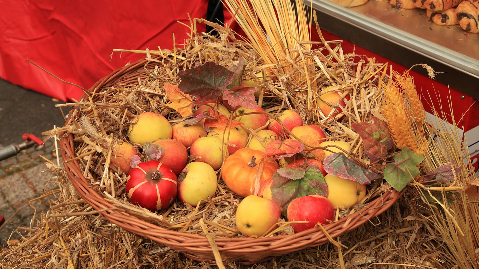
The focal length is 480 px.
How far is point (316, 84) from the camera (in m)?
1.002
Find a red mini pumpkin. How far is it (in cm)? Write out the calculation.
Location: (152, 185)
Opposite edges: (129, 178), (176, 194)
Size in the image = sqrt((176 - 129)**2 + (194 - 178)**2) = 50 px
Physical size ~ 8.2 cm
Distance = focal length * physical size / size in the image = 480 * 8.2 / 50 = 78.7 cm
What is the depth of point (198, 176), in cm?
82.6
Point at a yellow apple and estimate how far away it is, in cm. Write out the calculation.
Location: (256, 216)
Opposite edges: (236, 223), (278, 208)
Size in the image = sqrt((278 - 236)**2 + (223 - 208)**2) = 45 px
Physical size ~ 6.9 cm
Distance = focal length * physical size / size in the image = 480 * 6.9 / 45 = 73.6 cm
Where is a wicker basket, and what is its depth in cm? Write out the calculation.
Location: (203, 242)
Opposite edges: (62, 154), (325, 242)
Size in the image = sqrt((325 - 62)**2 + (242 - 154)**2) = 277 px
Physical size ~ 40.9 cm
Distance = focal length * physical size / size in the image = 480 * 40.9 / 277 = 70.9 cm
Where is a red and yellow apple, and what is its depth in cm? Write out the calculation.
Location: (310, 212)
Opposite edges: (286, 216), (334, 207)
Size in the image = sqrt((334 - 286)**2 + (216 - 207)**2) = 49 px
Physical size ~ 7.2 cm
Distance = focal length * physical size / size in the image = 480 * 7.2 / 49 = 70.5 cm
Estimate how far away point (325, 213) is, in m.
0.721
